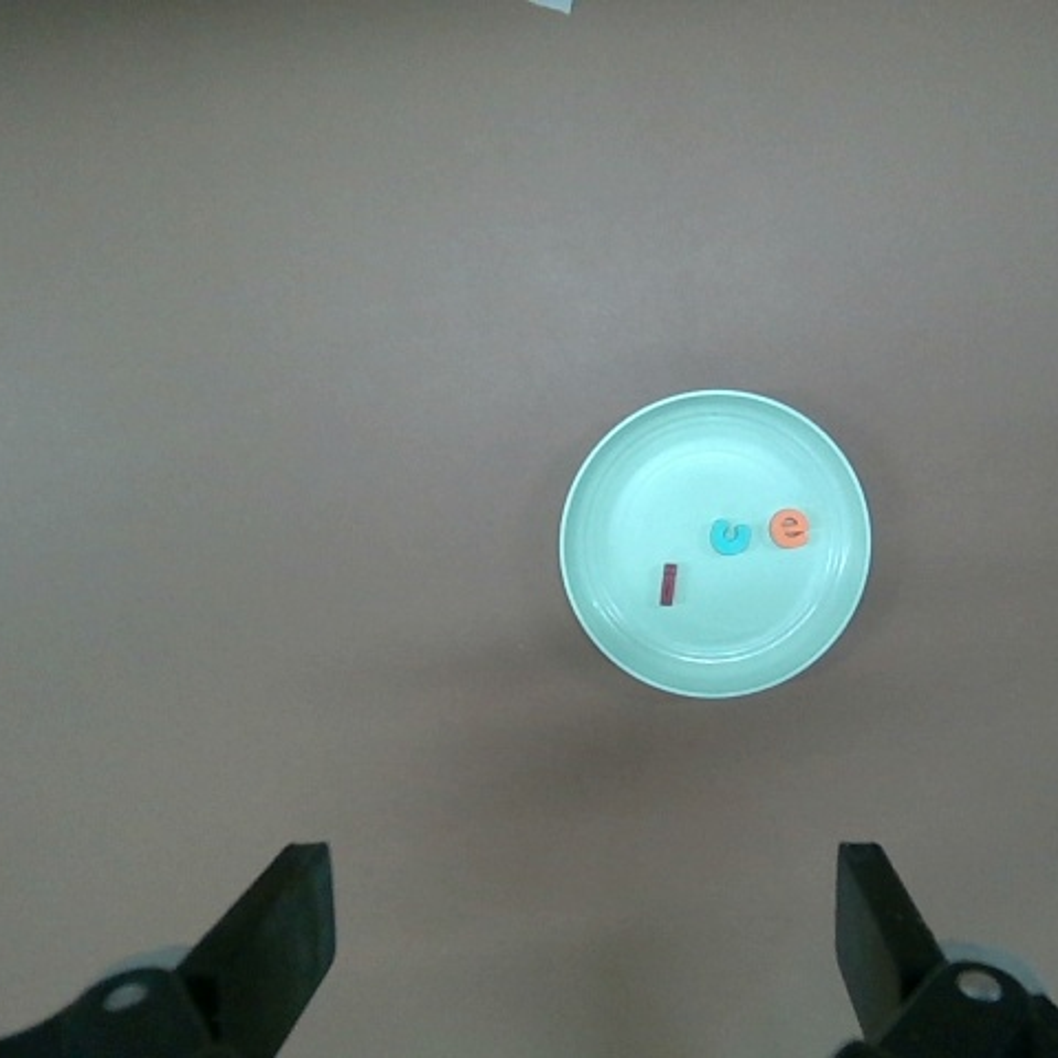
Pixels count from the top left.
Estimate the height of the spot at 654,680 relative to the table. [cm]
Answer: 2.6 cm
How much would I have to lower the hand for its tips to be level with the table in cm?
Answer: 40.7 cm
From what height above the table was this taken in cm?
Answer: 56.2 cm
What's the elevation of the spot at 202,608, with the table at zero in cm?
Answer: 0.0 cm
